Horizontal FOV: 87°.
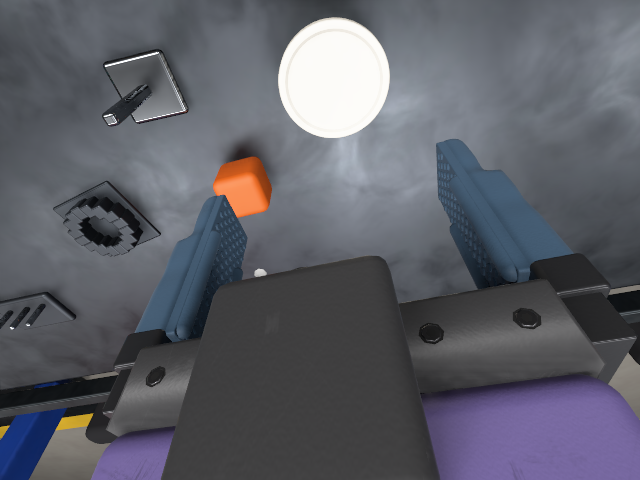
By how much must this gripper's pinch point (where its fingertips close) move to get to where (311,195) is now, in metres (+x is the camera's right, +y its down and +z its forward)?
(-0.015, -0.027, 0.205)

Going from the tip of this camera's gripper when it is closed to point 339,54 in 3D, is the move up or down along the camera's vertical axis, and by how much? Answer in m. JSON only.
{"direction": "up", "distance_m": 0.106}

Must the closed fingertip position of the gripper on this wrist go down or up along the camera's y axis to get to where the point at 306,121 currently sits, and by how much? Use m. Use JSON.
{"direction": "up", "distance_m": 0.071}

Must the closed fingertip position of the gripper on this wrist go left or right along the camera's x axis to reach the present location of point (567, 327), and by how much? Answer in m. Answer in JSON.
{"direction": "right", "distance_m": 0.039}

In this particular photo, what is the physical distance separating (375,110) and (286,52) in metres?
0.08

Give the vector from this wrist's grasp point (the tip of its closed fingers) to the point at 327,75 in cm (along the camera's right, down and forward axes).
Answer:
(0.0, -9.6, 8.3)

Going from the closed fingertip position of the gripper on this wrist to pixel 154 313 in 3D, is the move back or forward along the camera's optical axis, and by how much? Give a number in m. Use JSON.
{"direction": "back", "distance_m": 0.051}

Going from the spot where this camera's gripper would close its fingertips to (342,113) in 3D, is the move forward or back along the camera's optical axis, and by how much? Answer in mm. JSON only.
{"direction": "forward", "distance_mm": 101}

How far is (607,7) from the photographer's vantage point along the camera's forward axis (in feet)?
0.84

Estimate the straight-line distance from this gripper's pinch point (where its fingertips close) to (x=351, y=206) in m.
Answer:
0.22

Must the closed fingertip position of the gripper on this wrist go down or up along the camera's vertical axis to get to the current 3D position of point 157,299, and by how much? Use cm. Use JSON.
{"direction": "down", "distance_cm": 4.1}

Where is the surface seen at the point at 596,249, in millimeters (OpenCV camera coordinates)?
(346, 12, 421)

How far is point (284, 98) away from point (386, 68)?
0.248 feet

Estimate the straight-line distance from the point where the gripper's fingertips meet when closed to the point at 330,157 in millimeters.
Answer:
187

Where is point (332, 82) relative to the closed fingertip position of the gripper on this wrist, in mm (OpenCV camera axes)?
(3, -93, 86)

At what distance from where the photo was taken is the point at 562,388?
5.3cm

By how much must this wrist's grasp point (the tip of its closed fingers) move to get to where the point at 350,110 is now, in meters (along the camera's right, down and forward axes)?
(0.017, -0.078, 0.099)

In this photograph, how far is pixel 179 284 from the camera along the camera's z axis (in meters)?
0.11

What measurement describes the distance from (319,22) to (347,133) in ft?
0.25

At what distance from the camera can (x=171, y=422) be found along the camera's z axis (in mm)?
67
